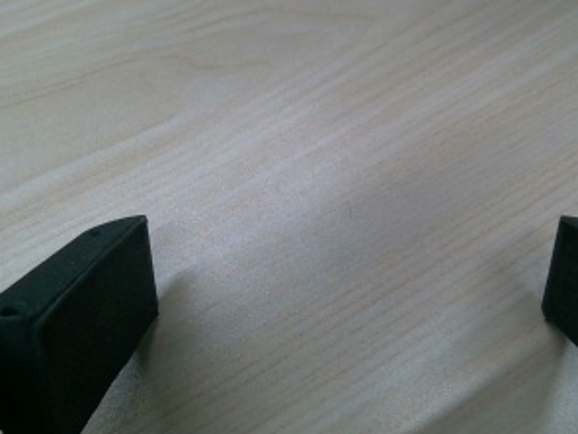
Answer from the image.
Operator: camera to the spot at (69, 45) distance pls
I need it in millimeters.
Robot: 136 millimeters from the camera.
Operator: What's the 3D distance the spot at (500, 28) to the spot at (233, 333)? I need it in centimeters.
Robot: My estimate is 12.6 centimeters.
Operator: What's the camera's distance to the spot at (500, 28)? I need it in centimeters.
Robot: Roughly 13.4 centimeters from the viewpoint.
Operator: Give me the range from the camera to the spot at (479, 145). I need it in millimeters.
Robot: Roughly 112 millimeters from the viewpoint.
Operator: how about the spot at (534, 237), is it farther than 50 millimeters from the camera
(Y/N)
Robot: Y
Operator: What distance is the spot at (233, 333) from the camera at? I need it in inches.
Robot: The camera is 3.6 inches from the spot at (233, 333).
